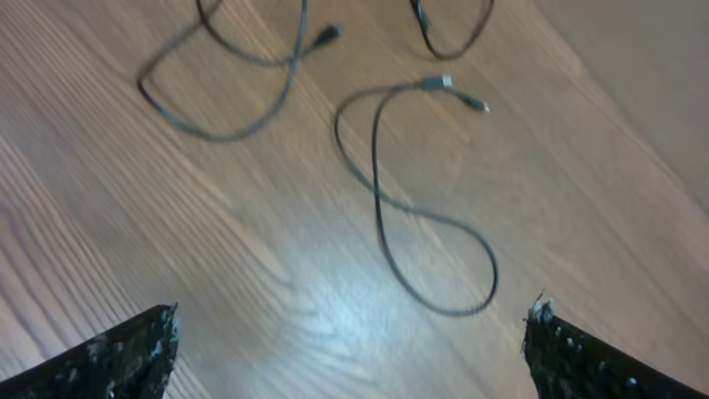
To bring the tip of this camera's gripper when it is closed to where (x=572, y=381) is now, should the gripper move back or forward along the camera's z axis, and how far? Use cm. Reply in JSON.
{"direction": "back", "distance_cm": 1.8}

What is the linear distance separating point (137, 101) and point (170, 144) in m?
0.057

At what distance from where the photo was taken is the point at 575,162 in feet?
1.644

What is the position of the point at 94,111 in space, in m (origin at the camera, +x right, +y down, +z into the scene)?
(-0.263, -0.090, 0.359)

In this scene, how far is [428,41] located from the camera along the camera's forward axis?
18.91 inches

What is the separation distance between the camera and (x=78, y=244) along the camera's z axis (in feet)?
1.085

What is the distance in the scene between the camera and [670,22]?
44.7cm

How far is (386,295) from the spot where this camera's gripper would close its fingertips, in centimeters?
30.6

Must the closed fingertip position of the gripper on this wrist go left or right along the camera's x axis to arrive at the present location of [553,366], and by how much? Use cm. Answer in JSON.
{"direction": "right", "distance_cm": 4.7}

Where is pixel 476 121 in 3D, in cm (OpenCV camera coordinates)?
(16.0, -10.4, 47.4)

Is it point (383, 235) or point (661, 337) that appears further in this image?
point (661, 337)

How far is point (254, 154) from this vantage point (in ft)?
1.280

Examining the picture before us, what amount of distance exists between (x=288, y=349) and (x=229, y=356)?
0.055 metres

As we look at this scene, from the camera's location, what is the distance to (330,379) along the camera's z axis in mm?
359

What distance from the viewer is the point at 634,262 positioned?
1.603 feet

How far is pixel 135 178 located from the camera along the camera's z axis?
35.5 centimetres

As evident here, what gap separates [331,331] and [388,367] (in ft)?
0.233

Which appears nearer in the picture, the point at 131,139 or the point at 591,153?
the point at 131,139

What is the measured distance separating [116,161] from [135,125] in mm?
41

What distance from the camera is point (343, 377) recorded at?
362 mm

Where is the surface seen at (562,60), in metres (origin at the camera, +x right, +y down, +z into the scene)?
(0.312, -0.211, 0.539)

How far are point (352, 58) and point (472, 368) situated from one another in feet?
1.282

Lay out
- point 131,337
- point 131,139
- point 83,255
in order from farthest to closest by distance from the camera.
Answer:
point 131,139 > point 83,255 > point 131,337

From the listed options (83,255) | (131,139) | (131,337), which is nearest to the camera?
(131,337)

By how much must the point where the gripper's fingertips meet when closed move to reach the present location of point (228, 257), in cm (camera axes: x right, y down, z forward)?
(-12.6, 2.4, 26.6)

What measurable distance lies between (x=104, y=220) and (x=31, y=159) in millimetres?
88

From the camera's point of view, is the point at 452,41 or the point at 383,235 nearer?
the point at 383,235
